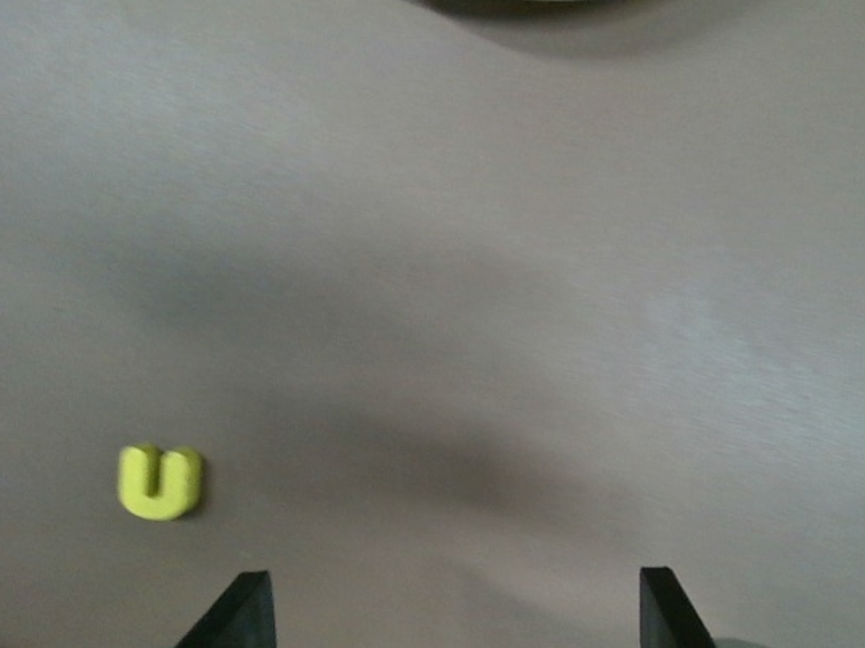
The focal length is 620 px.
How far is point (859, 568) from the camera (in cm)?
21.1
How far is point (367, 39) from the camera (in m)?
0.205
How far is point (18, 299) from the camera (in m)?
0.215
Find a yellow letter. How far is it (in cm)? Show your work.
Pixel: (158, 479)
Endpoints: (118, 480), (203, 487)
Apparent size = √((203 - 118)² + (487 - 480)²) = 85 px
Real size ≈ 2.8 cm
Distance from the camera = focal length × real size / apparent size = 620 × 2.8 / 85 = 20.4 cm
